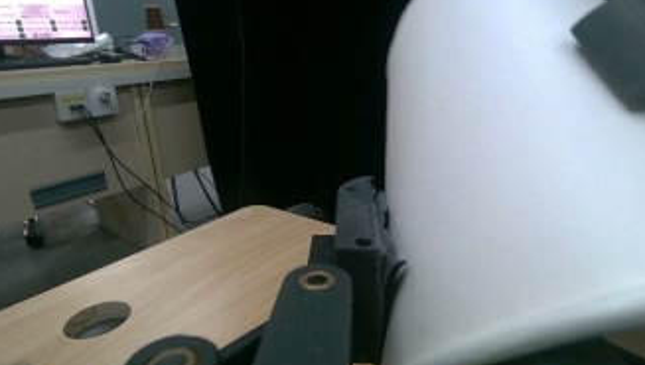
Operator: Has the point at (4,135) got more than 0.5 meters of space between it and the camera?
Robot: Yes.
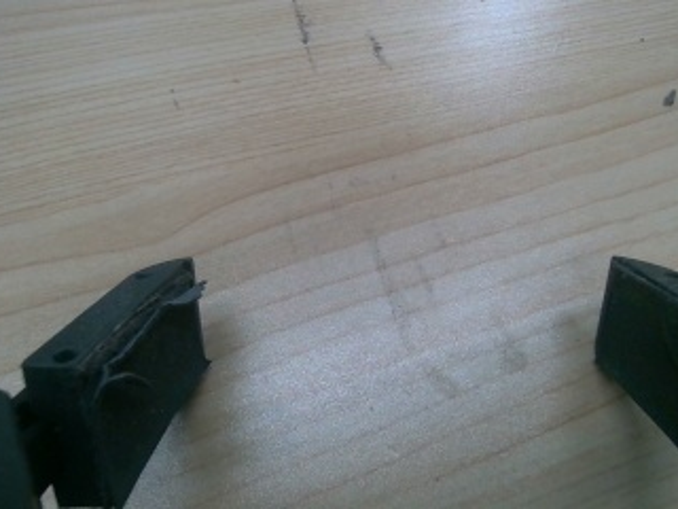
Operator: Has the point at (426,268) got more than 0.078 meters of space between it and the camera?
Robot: Yes.
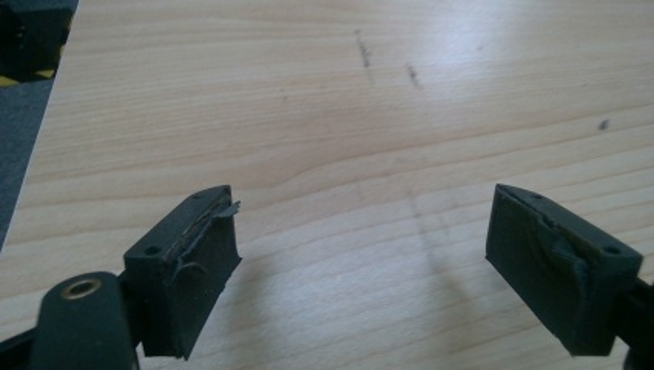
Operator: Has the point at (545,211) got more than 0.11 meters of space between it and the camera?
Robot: No.
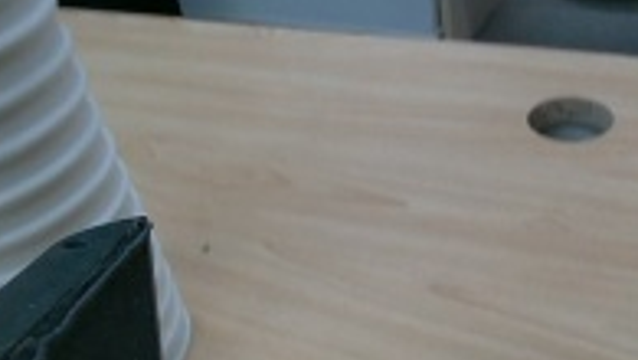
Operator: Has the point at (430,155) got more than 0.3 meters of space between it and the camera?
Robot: Yes.
